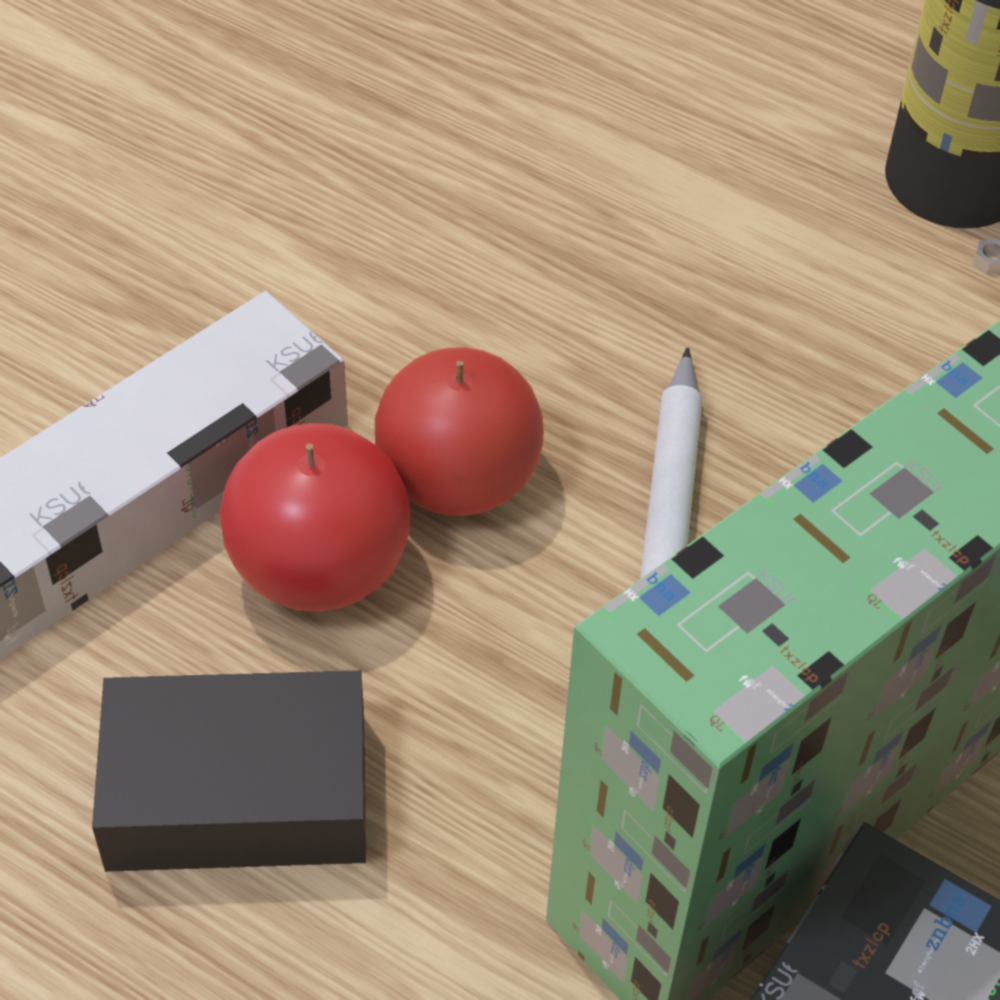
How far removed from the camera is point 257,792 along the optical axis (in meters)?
0.66

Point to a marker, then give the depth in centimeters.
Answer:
[673,468], 76.6 centimeters

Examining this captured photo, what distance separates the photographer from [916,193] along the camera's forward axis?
85.9cm

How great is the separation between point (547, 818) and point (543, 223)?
27.5 cm

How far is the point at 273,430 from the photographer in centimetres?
75.9

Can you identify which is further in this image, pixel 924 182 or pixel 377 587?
pixel 924 182

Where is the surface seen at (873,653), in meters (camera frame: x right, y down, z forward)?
(0.096, 0.040, 0.534)

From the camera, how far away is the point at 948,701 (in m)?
0.62

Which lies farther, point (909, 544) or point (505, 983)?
point (505, 983)

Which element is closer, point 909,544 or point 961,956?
point 909,544

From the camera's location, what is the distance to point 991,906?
0.61 meters

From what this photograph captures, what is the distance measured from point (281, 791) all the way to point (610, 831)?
0.13 m

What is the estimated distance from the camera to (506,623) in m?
0.74

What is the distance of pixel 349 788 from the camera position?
0.67m

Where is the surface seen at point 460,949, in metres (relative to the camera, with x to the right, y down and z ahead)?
(-0.013, 0.145, 0.668)

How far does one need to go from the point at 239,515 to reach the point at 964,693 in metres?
0.25

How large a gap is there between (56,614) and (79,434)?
0.212 feet

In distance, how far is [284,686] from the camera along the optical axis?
0.69m
